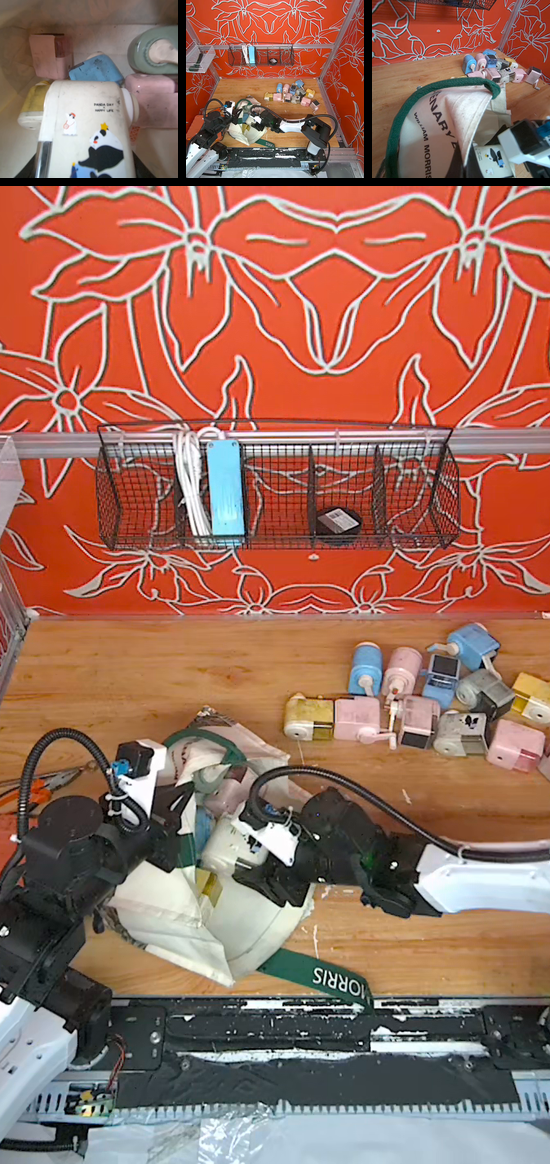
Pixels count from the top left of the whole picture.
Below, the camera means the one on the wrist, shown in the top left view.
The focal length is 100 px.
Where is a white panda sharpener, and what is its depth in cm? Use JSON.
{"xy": [87, 123], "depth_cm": 7.2}
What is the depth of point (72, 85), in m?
0.088
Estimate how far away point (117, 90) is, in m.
0.086
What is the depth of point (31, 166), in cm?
6.3
